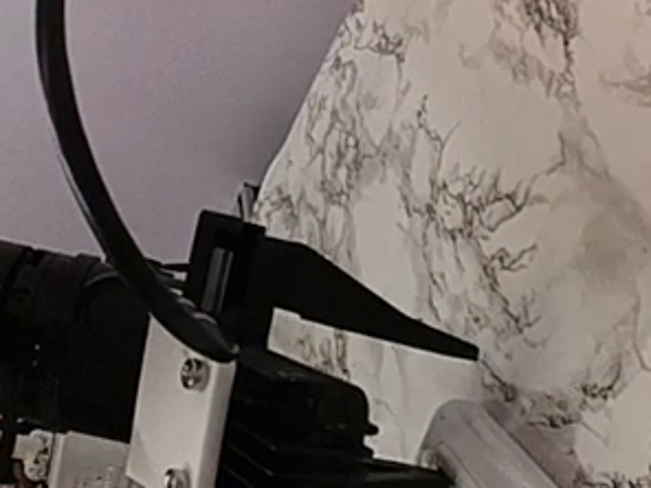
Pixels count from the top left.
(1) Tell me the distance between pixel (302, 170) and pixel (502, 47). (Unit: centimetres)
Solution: 27.4 centimeters
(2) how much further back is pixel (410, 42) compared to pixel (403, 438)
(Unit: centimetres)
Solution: 14.6 centimeters
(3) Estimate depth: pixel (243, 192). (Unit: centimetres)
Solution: 78.7 centimeters
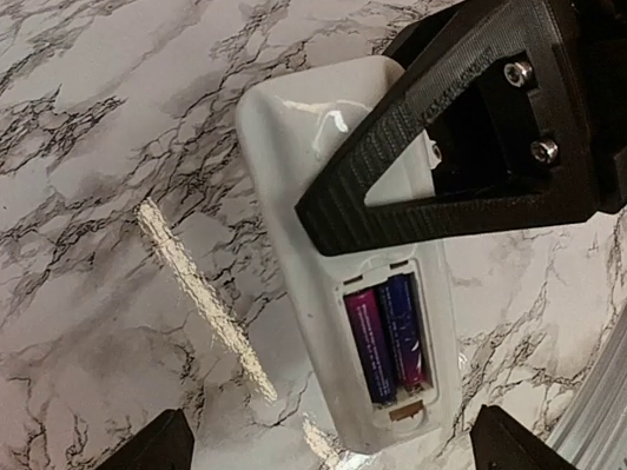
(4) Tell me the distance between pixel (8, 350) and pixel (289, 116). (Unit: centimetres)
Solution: 21.8 centimeters
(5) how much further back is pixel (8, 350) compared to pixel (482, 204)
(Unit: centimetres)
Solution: 8.8 centimeters
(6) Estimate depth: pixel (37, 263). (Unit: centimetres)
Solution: 20.2 centimeters
